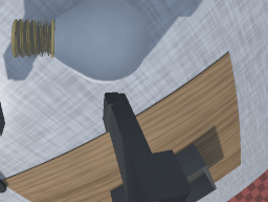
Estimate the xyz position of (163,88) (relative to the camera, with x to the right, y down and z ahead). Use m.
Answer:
(0.030, -0.011, 0.223)

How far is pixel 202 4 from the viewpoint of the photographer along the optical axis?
18.4 centimetres

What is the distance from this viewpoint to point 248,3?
203 mm

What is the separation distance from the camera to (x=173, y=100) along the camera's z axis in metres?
0.23

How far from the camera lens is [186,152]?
11.45 inches

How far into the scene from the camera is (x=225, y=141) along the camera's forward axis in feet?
1.07

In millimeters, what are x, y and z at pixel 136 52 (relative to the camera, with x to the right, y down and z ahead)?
(2, -27, 126)

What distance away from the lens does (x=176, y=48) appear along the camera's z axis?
20.0 cm

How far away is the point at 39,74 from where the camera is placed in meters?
0.17

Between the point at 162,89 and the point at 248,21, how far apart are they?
121 millimetres

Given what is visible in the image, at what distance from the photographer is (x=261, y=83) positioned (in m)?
0.28

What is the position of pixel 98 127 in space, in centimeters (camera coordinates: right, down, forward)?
(-3.6, 2.7, 22.5)

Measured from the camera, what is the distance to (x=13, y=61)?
0.16 meters
